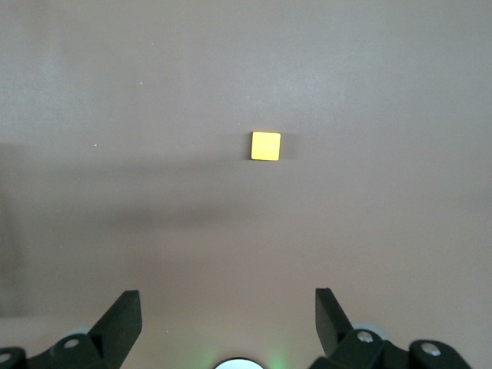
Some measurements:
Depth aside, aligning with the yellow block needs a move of 4.7 centimeters right and 8.4 centimeters up.
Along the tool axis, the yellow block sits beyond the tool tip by 40.0 centimeters.
